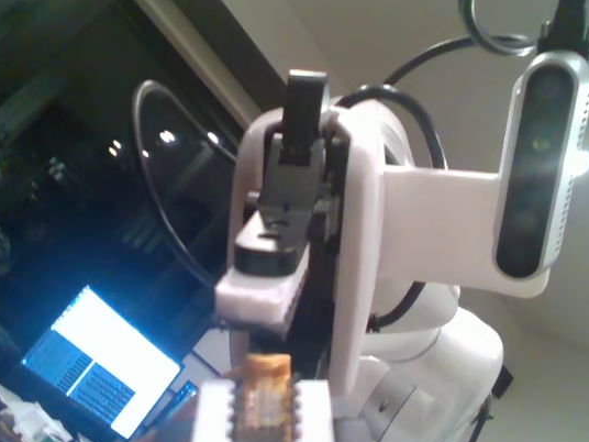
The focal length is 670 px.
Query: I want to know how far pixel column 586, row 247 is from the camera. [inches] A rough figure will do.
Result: 99 in.
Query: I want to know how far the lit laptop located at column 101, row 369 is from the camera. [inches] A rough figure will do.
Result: 78 in.
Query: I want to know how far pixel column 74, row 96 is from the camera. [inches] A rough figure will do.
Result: 117 in.
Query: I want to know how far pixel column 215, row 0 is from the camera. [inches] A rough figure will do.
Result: 95 in.
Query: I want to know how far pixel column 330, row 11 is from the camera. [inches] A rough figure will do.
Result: 95 in.
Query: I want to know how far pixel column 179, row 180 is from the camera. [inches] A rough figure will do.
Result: 120 in.
